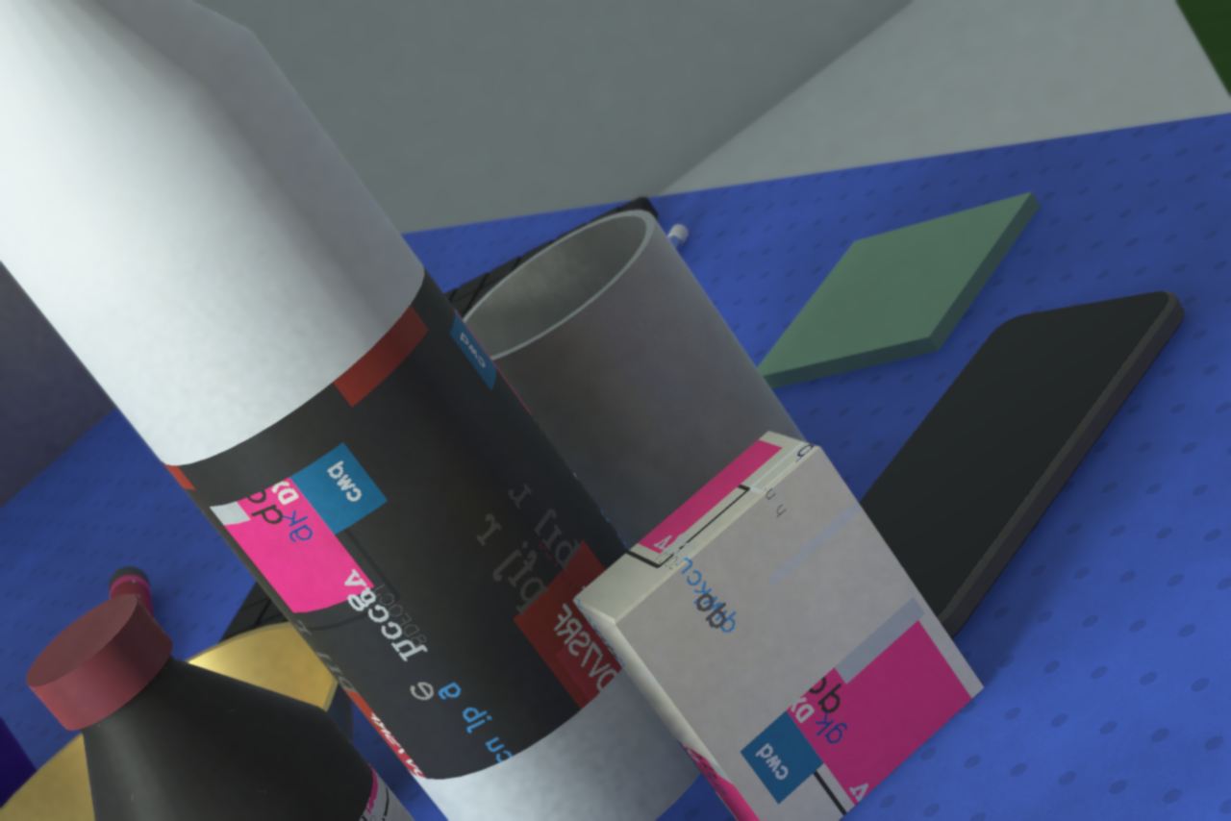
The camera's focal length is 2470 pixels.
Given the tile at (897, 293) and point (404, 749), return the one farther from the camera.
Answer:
the tile at (897, 293)
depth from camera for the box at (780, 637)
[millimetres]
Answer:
613 millimetres
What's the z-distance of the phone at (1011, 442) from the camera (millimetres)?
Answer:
723 millimetres
